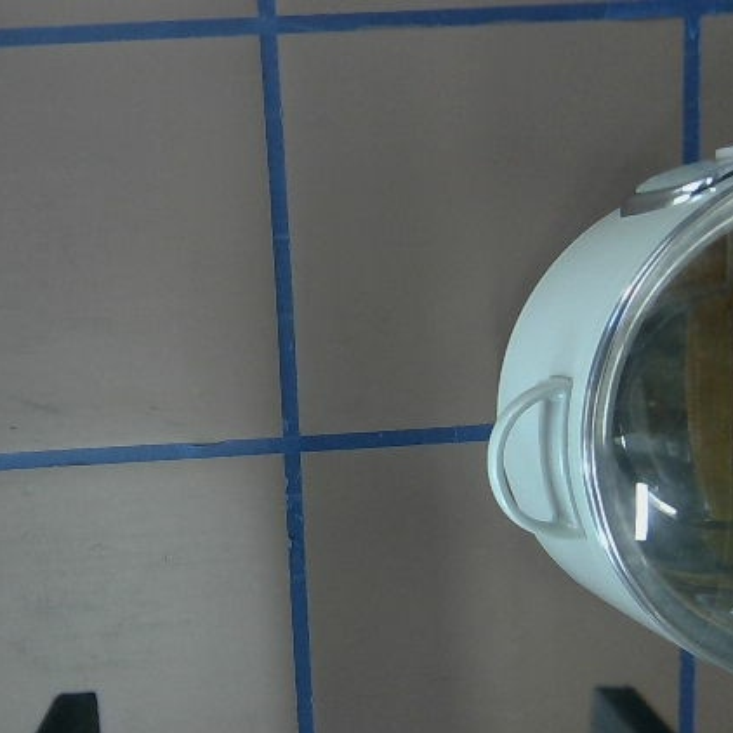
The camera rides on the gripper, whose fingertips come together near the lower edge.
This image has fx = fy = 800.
What's the distance from my viewpoint to the lid seen at x=706, y=417?
[a] 255 mm
[b] 430 mm
b
how much to nudge the hand left or right for the lid seen at x=706, y=417
[a] right 218 mm
[b] left 218 mm
a
Measure how far the lid seen at x=706, y=417 sits above or below the gripper's centerline in the wrist view.
[a] down 30 mm
[b] up 30 mm
b
